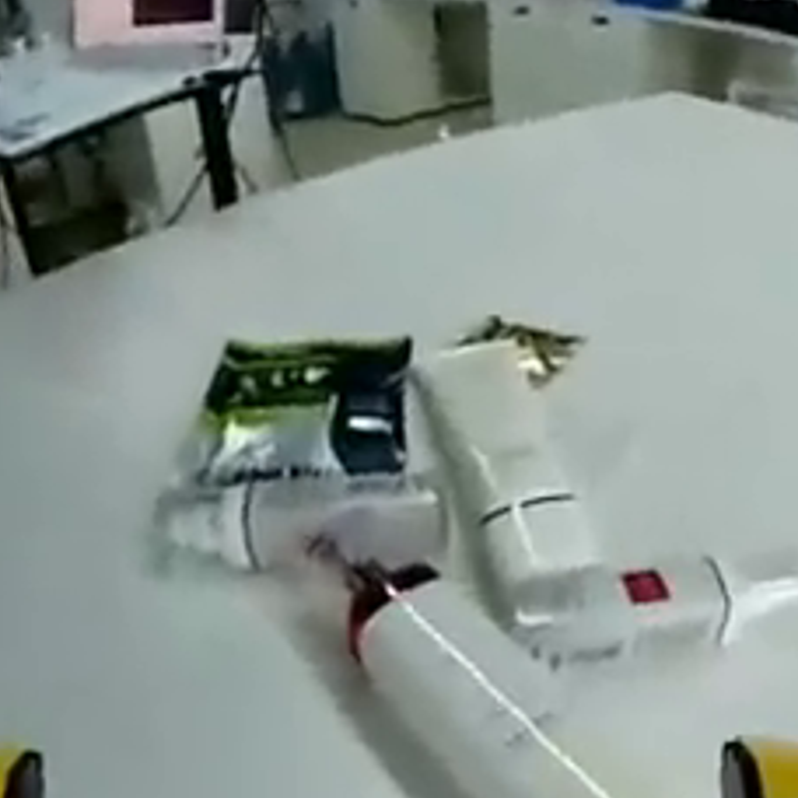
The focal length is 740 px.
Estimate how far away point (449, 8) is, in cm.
340.7
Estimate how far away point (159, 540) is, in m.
0.337
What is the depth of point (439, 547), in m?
0.309
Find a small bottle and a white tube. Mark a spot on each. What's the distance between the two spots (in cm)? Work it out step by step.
Small bottle: pixel (470, 691), depth ≈ 21.7 cm
White tube: pixel (523, 512), depth ≈ 28.9 cm
Gap across the image ≈ 5.6 cm
Depth gap = 28.9 - 21.7 = 7.2 cm
Distance = √(gap across the image² + depth gap²) = √(5.6² + 7.2²) = 9.1 cm
